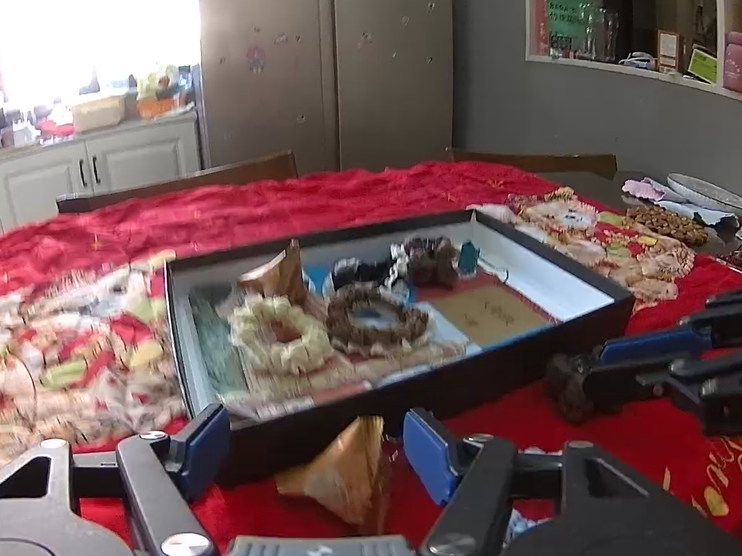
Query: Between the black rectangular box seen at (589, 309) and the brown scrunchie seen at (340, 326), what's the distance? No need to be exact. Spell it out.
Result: twenty-one centimetres
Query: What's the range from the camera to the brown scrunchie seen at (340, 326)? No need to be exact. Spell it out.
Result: thirty-one centimetres
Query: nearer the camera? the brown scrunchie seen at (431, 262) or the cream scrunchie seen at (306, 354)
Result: the cream scrunchie
